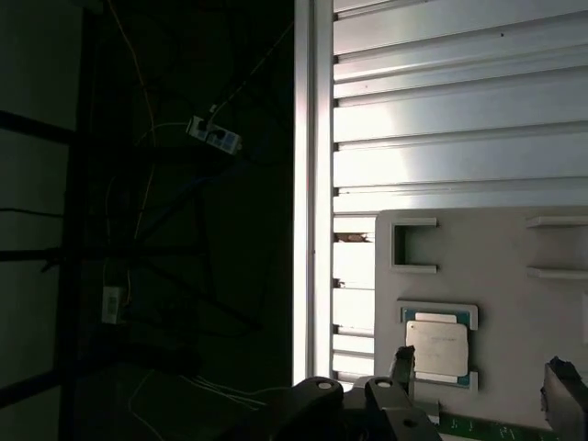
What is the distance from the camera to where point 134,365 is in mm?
1291

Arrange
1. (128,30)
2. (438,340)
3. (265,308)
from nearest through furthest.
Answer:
(438,340), (265,308), (128,30)

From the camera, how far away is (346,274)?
0.29 m

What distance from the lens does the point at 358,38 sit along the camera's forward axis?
11.45 inches

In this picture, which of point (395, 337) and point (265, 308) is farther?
point (265, 308)

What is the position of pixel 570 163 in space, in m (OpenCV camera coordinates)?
(0.191, -0.044, 0.248)

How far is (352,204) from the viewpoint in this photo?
0.944 ft

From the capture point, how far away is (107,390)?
132.5cm

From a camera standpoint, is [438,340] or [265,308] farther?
[265,308]

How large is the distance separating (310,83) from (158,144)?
1.13 meters

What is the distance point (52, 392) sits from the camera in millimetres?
1379

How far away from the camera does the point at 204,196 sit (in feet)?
4.04

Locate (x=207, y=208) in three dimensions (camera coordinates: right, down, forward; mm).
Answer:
(-286, -65, 1226)

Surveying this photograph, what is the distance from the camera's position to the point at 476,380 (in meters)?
0.24

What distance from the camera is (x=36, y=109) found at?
1335 millimetres

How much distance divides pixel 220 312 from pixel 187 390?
11.74 inches

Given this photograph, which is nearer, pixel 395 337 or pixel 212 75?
pixel 395 337

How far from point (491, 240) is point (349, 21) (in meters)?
0.20

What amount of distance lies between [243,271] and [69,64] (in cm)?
109.7

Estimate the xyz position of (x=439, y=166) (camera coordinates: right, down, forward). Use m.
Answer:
(0.110, -0.045, 0.270)

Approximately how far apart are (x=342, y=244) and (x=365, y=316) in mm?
57

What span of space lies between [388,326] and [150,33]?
57.26 inches

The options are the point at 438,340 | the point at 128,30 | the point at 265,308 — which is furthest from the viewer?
the point at 128,30
